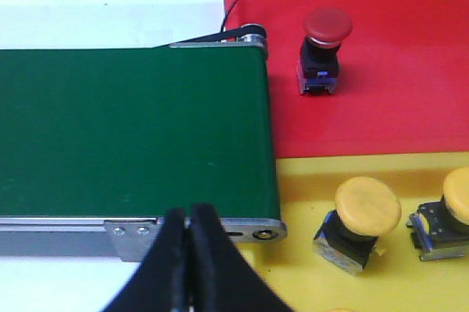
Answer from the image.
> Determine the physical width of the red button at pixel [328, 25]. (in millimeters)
37 mm
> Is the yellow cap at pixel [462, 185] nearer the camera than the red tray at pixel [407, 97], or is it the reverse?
The yellow cap
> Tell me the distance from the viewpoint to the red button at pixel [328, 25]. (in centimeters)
36 cm
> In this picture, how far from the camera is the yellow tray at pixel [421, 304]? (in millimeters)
303 mm
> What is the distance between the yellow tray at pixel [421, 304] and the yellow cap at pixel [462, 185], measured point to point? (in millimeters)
90 mm
